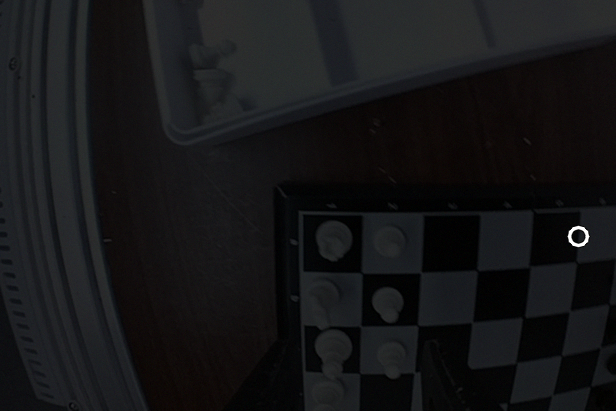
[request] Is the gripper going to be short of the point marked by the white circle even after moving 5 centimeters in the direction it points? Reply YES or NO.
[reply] YES
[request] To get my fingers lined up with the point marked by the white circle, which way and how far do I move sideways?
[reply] 12.9 centimeters right
